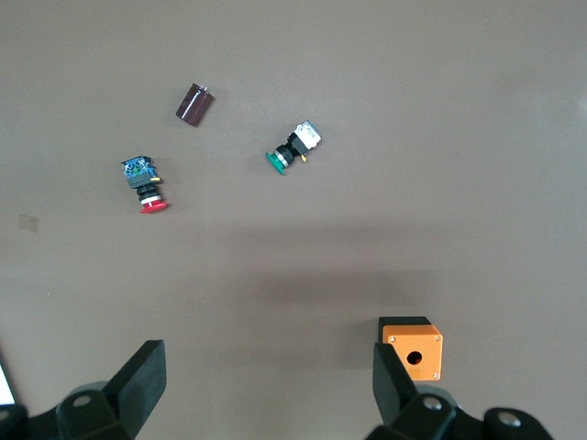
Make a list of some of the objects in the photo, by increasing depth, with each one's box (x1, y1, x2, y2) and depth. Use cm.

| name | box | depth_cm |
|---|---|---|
| dark brown cylinder | [176, 83, 214, 126] | 48.9 |
| orange box | [379, 317, 443, 380] | 50.1 |

